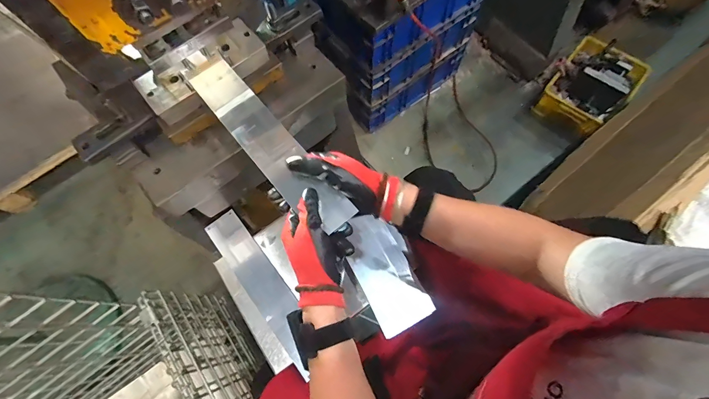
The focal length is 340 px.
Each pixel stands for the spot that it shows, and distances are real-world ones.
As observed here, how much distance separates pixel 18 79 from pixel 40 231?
0.518 meters

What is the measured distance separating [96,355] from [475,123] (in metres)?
1.305

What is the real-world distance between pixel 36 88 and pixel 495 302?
1530mm

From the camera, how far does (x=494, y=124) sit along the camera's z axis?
1265 millimetres

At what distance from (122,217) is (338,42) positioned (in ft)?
2.962

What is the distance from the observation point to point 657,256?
0.867 ft

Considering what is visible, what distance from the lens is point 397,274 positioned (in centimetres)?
56.7

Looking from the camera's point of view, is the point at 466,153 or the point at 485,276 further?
the point at 466,153

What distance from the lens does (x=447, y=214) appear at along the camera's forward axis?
1.348 feet

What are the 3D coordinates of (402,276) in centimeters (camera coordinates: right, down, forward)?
(8.2, 13.0, 56.9)

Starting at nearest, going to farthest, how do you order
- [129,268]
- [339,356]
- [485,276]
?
[339,356] < [485,276] < [129,268]

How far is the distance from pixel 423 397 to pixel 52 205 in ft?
4.625

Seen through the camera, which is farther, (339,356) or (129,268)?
(129,268)

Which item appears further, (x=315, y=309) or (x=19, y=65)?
(x=19, y=65)

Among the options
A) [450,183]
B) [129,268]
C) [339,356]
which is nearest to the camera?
[339,356]

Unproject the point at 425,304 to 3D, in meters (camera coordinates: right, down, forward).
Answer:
(0.116, 0.172, 0.550)

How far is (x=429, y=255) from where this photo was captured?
520 millimetres

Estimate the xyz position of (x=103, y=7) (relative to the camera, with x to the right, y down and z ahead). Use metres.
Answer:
(-0.229, -0.176, 0.307)

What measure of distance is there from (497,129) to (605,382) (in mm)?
1152

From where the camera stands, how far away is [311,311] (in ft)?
1.202

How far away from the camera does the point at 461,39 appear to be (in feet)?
3.970

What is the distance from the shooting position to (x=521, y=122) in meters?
1.250

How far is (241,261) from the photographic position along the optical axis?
603 mm
